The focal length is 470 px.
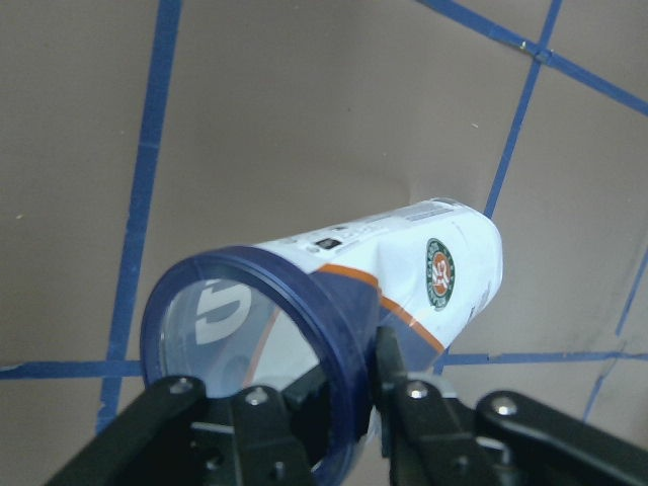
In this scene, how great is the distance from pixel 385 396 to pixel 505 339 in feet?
1.046

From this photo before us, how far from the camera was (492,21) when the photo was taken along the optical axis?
0.300 m

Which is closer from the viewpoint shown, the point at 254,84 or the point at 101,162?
the point at 101,162

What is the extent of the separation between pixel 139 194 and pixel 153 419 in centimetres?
15.8

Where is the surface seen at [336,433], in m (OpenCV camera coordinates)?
(0.001, 0.036, 0.087)

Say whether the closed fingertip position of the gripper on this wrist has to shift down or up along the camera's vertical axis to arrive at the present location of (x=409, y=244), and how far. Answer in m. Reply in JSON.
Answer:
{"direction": "up", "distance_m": 0.037}

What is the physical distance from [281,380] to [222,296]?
1.48 inches

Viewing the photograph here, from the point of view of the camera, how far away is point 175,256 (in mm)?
252

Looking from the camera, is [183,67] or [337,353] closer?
[337,353]

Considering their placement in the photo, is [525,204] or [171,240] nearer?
[171,240]

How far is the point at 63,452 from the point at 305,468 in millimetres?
240

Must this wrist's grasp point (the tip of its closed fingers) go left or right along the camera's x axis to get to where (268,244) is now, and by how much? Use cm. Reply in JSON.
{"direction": "left", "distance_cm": 3.2}

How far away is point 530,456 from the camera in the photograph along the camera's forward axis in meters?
0.097

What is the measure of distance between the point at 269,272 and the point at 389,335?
0.045 metres

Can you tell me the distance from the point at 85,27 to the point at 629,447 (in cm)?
23.7

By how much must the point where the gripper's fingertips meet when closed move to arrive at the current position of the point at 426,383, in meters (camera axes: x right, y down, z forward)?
(0.011, -0.004, -0.044)

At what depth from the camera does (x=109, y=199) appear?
0.228 meters

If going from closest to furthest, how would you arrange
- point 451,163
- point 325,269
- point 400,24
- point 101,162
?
1. point 325,269
2. point 101,162
3. point 400,24
4. point 451,163

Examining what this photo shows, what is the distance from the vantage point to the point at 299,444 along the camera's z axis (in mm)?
85

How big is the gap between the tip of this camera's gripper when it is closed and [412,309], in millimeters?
31

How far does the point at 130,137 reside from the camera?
0.224 meters

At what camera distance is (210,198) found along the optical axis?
251 millimetres

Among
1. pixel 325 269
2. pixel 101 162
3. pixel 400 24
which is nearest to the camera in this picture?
pixel 325 269

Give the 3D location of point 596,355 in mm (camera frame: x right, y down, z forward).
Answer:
(272, 118, 486)

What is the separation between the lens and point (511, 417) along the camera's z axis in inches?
3.93

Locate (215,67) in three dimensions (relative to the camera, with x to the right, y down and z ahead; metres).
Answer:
(-0.057, -0.085, 0.232)

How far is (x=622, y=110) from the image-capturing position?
387 mm
